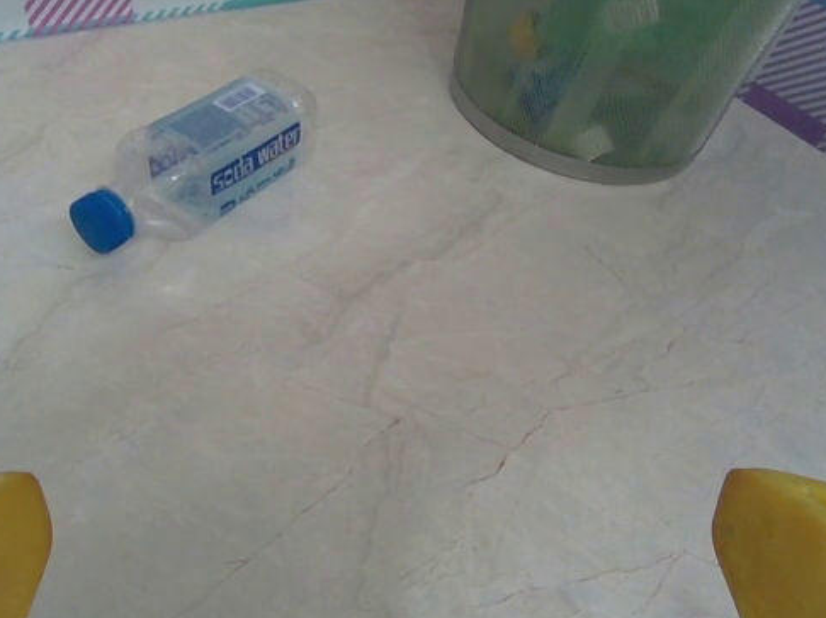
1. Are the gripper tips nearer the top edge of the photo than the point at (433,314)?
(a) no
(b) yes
(a)
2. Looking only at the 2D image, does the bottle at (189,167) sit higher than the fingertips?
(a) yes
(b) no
(a)
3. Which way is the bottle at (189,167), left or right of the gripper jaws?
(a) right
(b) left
(b)
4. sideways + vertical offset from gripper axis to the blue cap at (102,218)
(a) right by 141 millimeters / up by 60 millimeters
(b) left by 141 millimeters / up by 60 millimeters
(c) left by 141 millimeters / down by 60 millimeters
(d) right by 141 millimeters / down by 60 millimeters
(c)
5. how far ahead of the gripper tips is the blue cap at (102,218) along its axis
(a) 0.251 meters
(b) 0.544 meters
(a)
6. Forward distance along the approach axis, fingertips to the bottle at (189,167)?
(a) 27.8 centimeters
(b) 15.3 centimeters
(a)
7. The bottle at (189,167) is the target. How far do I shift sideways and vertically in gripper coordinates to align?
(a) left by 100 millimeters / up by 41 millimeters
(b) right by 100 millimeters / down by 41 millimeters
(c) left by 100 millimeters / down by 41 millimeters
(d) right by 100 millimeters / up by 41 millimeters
(c)
